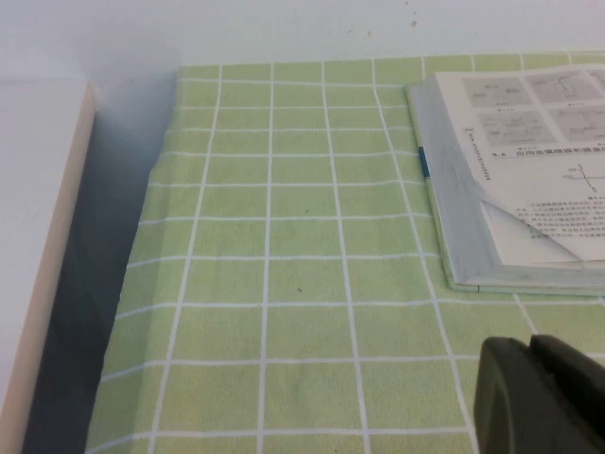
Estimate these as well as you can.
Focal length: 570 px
the spot at pixel column 376, row 171 z-depth - 44 cm.
the spot at pixel column 397, row 149 z-depth - 47 cm.
the spot at pixel column 487, row 72 z-depth - 55 cm.
the spot at pixel column 562, row 255 z-depth - 33 cm.
the spot at pixel column 218, row 399 z-depth - 29 cm.
the spot at pixel column 292, row 141 z-depth - 48 cm.
depth of the spot at pixel column 150, row 296 - 35 cm.
